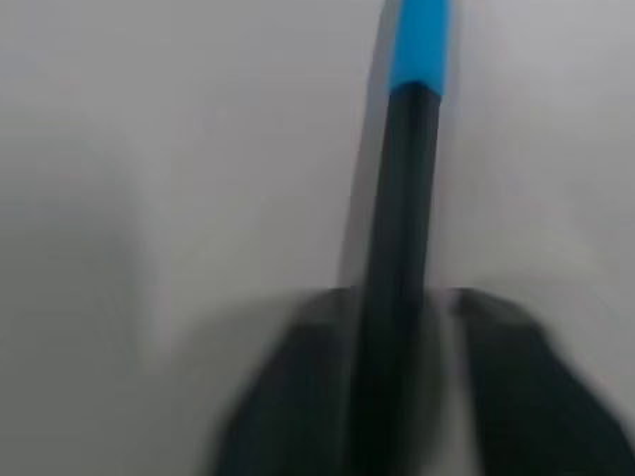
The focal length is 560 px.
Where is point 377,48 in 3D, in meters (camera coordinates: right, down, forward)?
(0.013, -0.042, 0.123)

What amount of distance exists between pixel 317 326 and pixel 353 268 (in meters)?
0.032

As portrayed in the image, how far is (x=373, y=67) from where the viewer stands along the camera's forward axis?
0.398 ft

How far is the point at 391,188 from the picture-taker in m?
0.100

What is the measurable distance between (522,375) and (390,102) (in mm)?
60

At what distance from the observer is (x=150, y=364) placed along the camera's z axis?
0.102 meters

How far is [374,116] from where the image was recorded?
117 millimetres

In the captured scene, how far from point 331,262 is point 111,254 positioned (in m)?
0.043

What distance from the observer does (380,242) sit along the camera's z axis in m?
0.097

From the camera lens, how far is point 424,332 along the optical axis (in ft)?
0.337

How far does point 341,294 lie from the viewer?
106mm

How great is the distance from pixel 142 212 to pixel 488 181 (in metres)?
0.071

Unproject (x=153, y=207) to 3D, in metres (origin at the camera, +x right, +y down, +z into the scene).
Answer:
(-0.032, -0.006, 0.112)

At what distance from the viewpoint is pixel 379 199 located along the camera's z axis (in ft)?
0.334

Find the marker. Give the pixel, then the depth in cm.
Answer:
(395, 237), 9.6 cm
